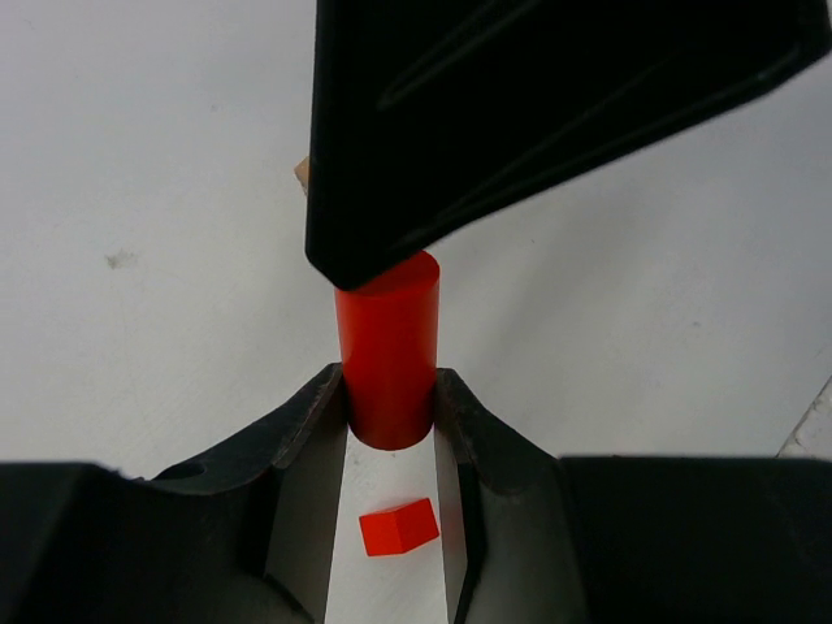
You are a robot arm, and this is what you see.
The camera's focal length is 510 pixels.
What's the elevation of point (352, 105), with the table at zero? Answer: It's 29 centimeters up.
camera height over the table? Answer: The camera is at 35 centimeters.
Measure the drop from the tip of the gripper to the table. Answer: I'd estimate 20 centimeters.
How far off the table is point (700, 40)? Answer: Its height is 30 centimeters.
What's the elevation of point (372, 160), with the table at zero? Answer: It's 28 centimeters up.
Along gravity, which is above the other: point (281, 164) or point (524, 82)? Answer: Point (524, 82) is higher.
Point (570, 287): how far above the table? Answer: Its height is 0 centimeters.
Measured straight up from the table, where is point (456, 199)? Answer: Its height is 27 centimeters.
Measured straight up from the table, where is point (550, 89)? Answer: It's 29 centimeters up.
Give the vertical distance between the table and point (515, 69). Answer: It's 29 centimeters up.
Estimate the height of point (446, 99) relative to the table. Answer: It's 29 centimeters up.
